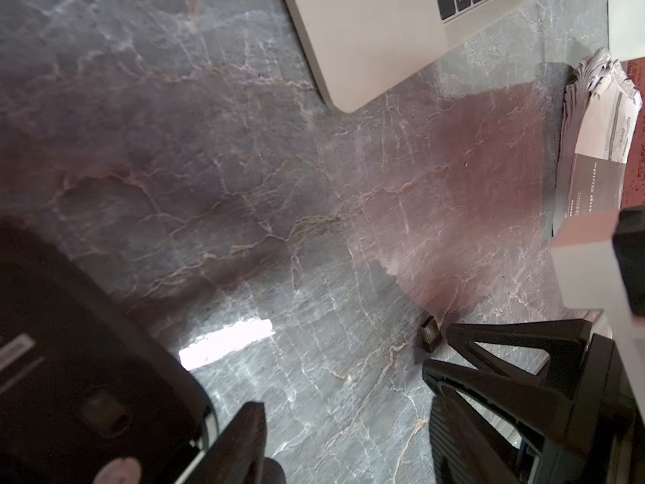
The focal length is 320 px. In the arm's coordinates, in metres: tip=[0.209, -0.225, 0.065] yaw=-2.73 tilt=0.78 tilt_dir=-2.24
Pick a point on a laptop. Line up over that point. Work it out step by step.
Laptop: at (385, 8)
Where the gripper would land: (262, 346)
Gap right in the picture: about 0.062 m
Gap up in the picture: about 0.140 m
Picture right, in the arm's axes = (cos(yaw), sin(yaw)) = (cos(-2.73), sin(-2.73)) = (-0.916, -0.400)
Picture up, in the arm's axes = (-sin(yaw), cos(yaw)) = (0.400, -0.916)
Move = gap right * picture right + gap up * picture up = 0.062 * (-0.916, -0.400) + 0.140 * (0.400, -0.916) = (-0.001, -0.153) m
New position = tip + move = (0.209, -0.225) + (-0.001, -0.153) = (0.208, -0.378) m
Distance to move = sqrt((-0.001)^2 + (-0.153)^2) = 0.153 m
Lined up before moving (within 0.02 m)? 0.153 >= 0.02, so no
